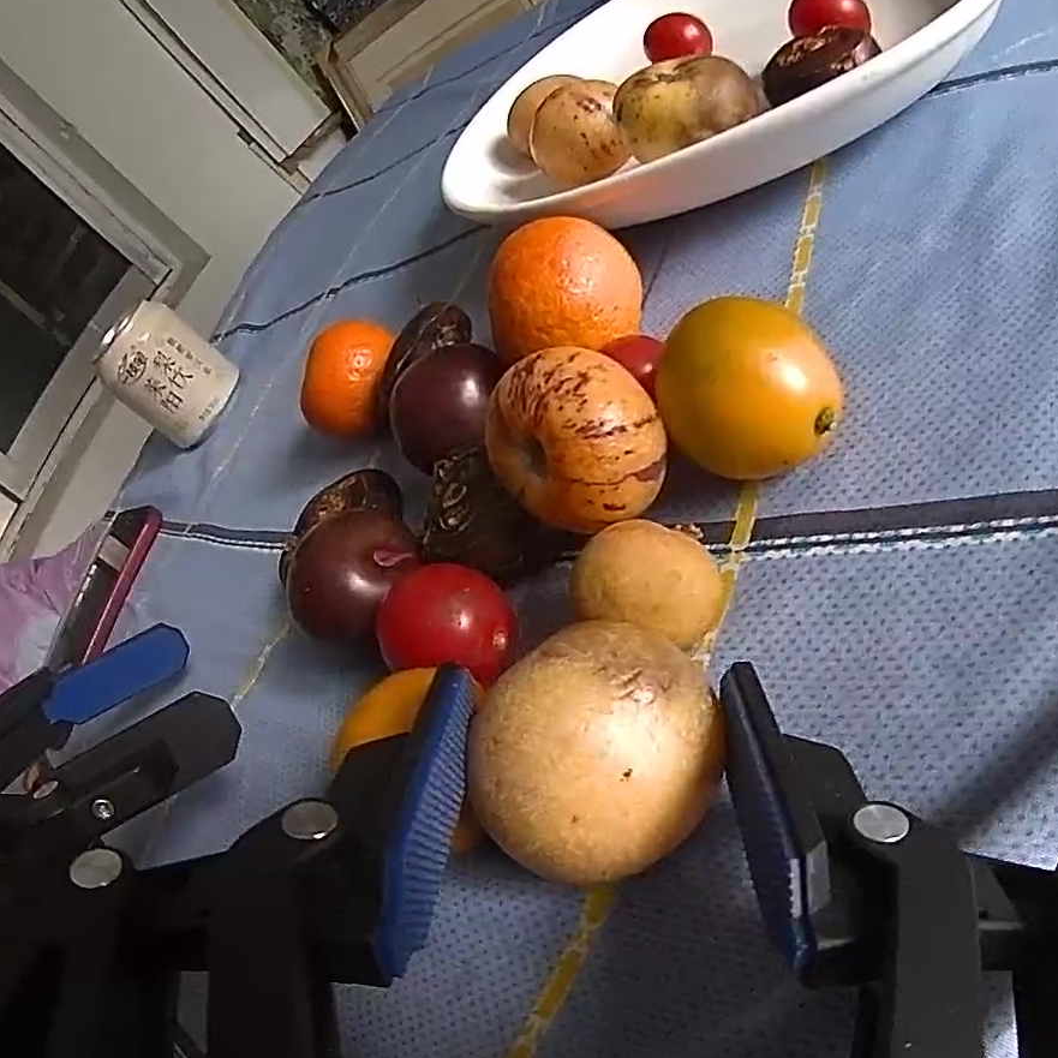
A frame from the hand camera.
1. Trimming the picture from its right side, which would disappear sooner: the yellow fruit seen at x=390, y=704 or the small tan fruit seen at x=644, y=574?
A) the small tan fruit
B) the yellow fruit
A
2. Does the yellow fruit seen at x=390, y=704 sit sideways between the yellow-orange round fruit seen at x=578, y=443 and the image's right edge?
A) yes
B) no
B
